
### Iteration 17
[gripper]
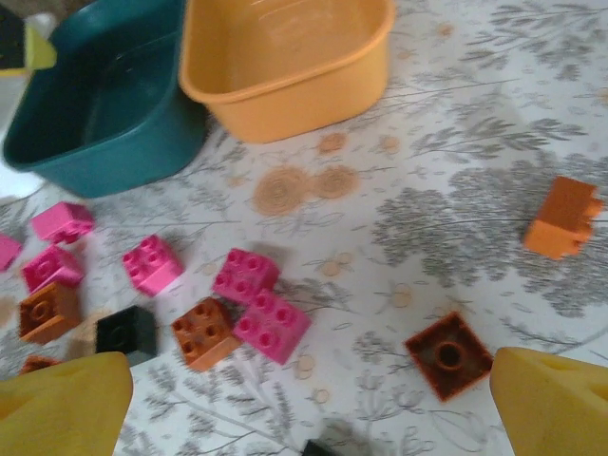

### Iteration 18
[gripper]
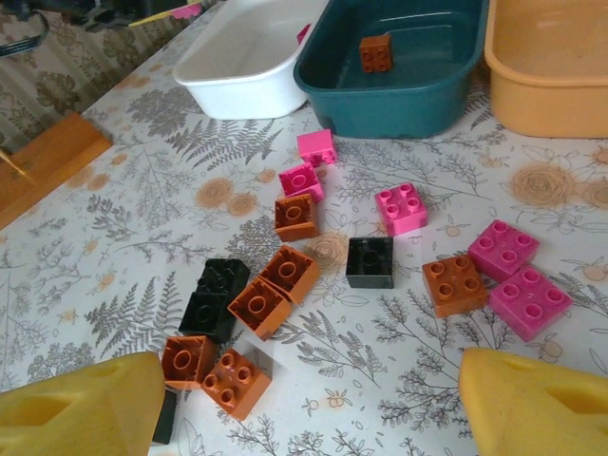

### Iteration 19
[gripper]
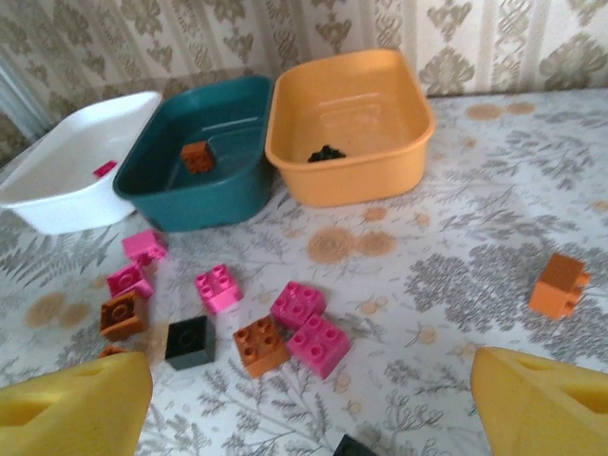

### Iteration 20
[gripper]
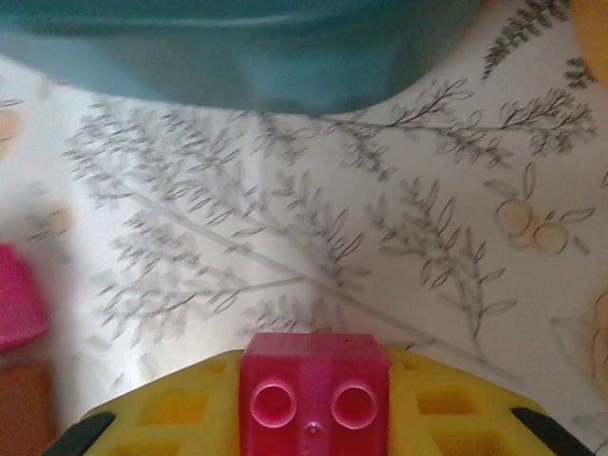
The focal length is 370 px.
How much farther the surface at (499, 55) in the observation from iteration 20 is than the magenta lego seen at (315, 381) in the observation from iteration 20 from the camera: 0.03 m.
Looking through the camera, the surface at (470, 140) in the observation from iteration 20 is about 0.10 m away.
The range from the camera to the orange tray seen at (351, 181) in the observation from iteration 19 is 0.35 m.
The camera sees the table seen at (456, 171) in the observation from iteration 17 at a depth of 0.25 m.
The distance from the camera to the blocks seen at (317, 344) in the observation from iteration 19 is 0.25 m.
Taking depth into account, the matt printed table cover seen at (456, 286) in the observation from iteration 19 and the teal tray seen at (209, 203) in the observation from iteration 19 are 0.23 m apart.
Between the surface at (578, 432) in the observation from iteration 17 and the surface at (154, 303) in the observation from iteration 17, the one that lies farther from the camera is the surface at (154, 303) in the observation from iteration 17.
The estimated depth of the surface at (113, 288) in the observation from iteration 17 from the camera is 0.28 m.
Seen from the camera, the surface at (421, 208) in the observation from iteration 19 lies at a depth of 0.36 m.
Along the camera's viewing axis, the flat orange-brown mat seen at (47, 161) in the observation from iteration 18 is 0.48 m out.
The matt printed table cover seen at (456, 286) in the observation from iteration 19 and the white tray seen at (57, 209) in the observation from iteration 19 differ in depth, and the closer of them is the matt printed table cover.
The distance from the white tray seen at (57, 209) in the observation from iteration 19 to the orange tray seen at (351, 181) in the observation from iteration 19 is 0.33 m.
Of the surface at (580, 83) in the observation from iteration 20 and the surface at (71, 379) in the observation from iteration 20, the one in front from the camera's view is the surface at (580, 83) in the observation from iteration 20.
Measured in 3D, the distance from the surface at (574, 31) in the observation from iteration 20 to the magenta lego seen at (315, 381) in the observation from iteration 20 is 0.11 m.
